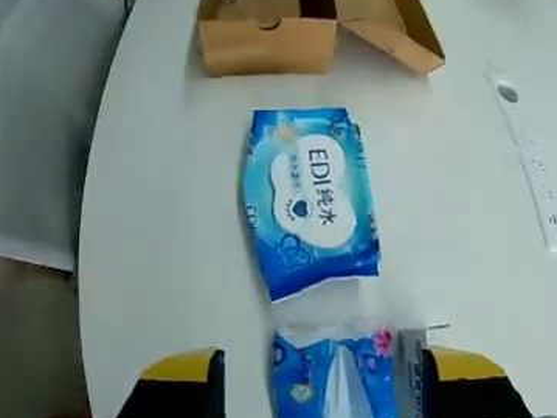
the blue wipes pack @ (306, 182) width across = 118 mm.
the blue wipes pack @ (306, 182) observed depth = 305 mm.
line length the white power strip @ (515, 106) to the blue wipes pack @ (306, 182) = 377 mm.
